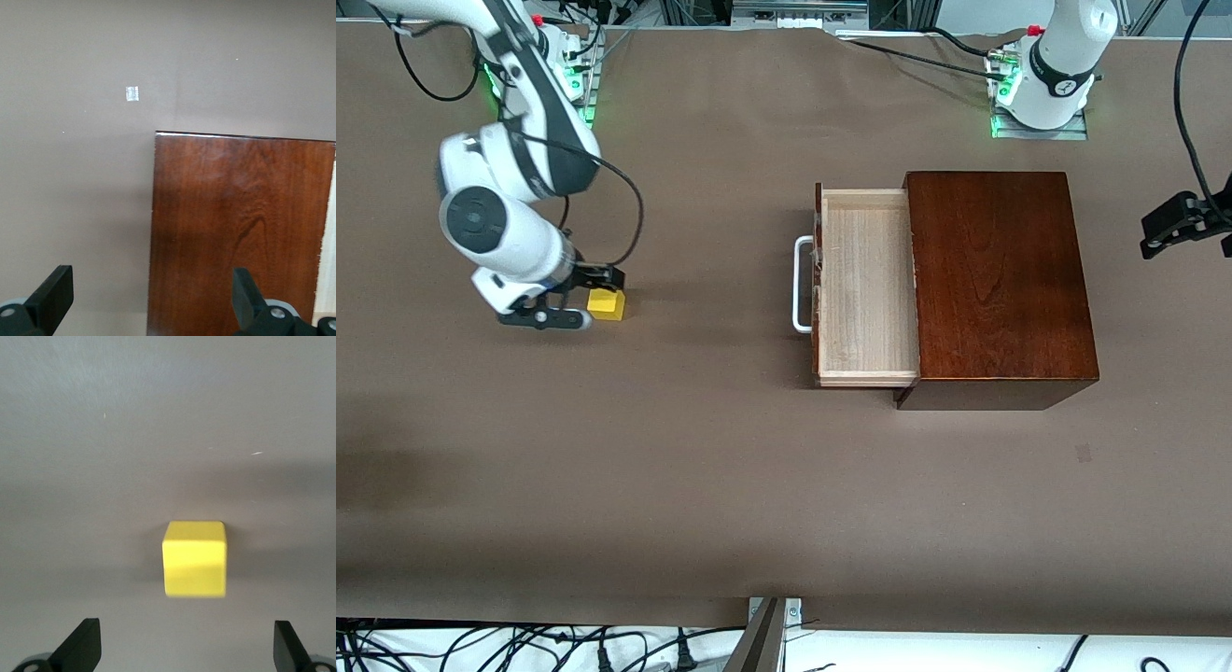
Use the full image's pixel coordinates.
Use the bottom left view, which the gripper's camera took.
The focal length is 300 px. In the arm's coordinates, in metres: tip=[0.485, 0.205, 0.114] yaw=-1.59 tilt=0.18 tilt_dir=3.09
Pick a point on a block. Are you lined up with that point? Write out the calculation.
Block: pixel (194, 557)
Going straight down, the gripper lands at: (195, 571)
Error right in the image ≈ 0.000 m
Error up in the image ≈ 0.012 m
Image right, in the arm's axes = (cos(yaw), sin(yaw)) = (cos(-1.59), sin(-1.59)) = (-0.019, -1.000)
Image up, in the arm's axes = (-sin(yaw), cos(yaw)) = (1.000, -0.019)
Move = error right × image right + error up × image up = 0.000 × (-0.019, -1.000) + 0.012 × (1.000, -0.019) = (0.012, 0.000) m
Goal = tip + move = (0.485, 0.205) + (0.012, 0.000) = (0.497, 0.205) m
Distance to move = √(0.012² + 0.000²) = 0.012 m
Lined up (within 0.02 m)? 0.012 < 0.02, so yes
